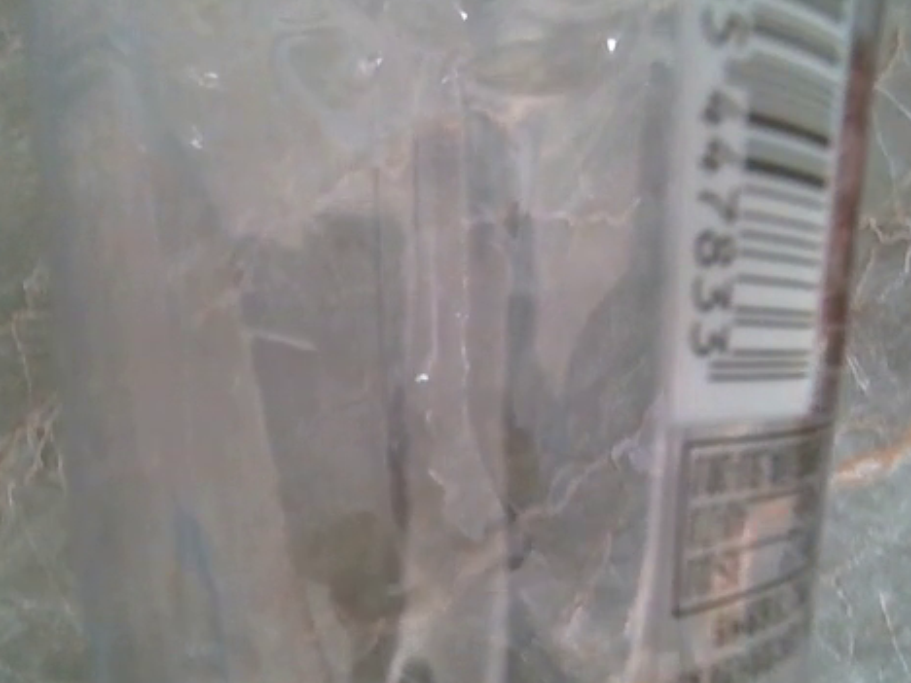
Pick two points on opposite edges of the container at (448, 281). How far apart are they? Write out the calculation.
Actual span ~ 14.2 cm
Edge pixels: (67, 451), (828, 451)
Apparent span = 828 - 67 = 761 px
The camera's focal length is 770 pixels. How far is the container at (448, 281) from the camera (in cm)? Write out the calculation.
Distance from the camera = focal length * actual span / apparent span = 770 * 14.2 / 761 = 14.4 cm
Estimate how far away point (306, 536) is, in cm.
14.0
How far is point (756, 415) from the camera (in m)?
0.14
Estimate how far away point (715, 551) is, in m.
0.14
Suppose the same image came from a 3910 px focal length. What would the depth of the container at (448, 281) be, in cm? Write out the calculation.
Distance from the camera = focal length * actual span / apparent span = 3910 * 14.2 / 761 = 73.0 cm
